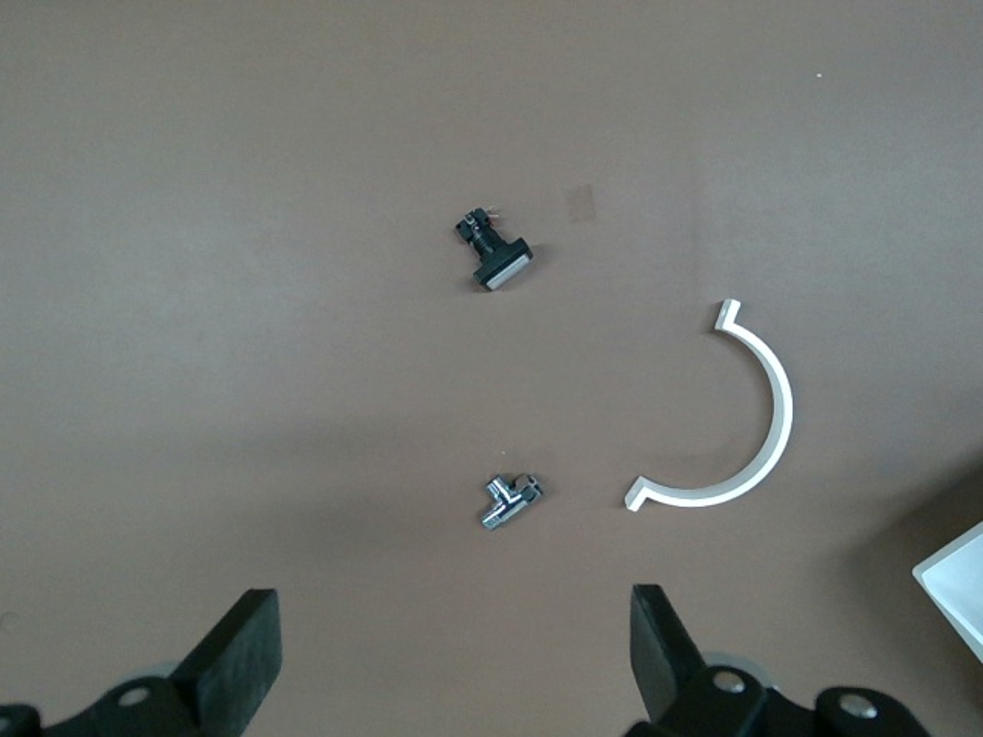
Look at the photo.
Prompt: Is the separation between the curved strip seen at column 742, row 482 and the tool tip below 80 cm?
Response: Yep

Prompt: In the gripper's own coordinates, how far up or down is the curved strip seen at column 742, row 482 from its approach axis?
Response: 5.7 cm down

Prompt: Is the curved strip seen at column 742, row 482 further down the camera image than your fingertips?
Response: Nope

